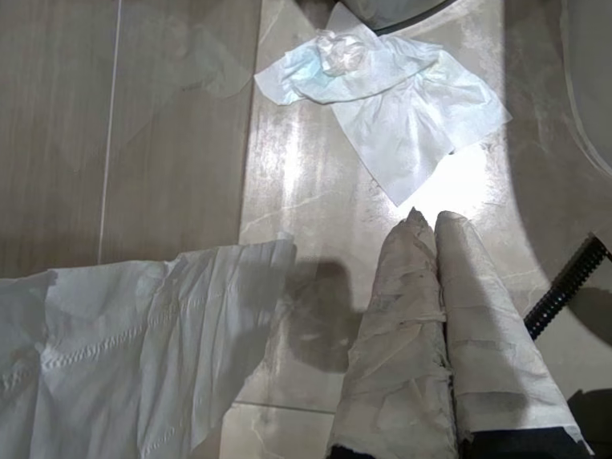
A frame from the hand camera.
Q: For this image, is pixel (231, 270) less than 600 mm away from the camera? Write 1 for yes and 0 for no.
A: 1
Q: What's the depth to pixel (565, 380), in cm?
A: 55.8 cm.
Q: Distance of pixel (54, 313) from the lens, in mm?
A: 134 mm.
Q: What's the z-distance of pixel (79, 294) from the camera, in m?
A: 0.143 m.
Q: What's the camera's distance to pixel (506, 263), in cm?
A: 56.9 cm.
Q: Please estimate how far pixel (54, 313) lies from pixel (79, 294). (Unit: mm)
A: 10 mm.
